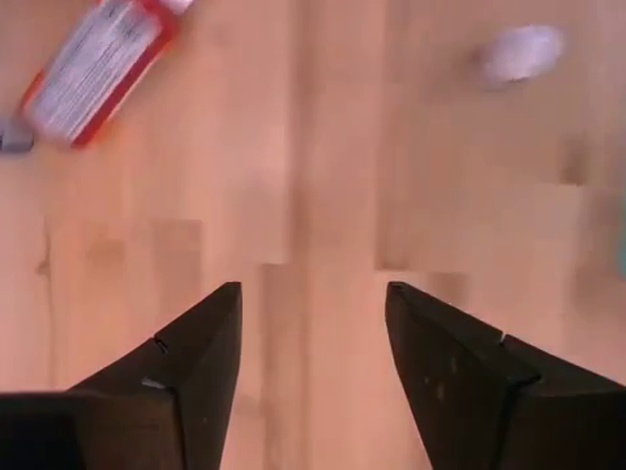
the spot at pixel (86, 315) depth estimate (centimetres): 22.5
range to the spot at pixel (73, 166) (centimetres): 21.1
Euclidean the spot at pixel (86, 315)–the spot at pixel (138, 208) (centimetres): 6.9
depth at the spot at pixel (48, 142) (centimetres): 20.9
